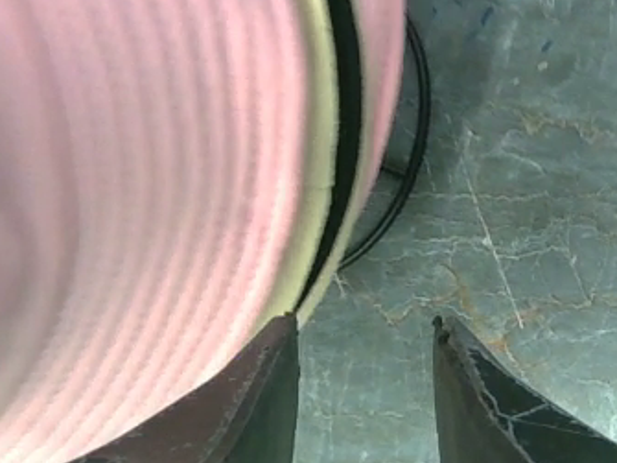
the pink hat observed depth (cm):
14
